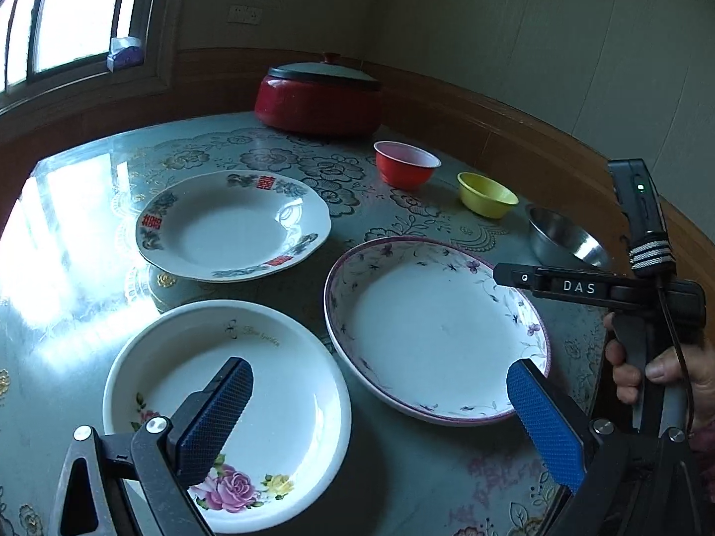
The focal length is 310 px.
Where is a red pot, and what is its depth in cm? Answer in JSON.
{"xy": [330, 99], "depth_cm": 57.6}
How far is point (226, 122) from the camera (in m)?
0.628
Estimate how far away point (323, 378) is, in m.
0.177
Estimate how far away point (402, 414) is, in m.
0.196
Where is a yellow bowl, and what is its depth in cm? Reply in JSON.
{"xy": [499, 204], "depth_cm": 45.9}
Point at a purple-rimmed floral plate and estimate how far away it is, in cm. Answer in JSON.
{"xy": [421, 321], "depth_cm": 26.3}
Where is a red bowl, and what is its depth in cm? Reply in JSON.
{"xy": [405, 166], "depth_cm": 45.2}
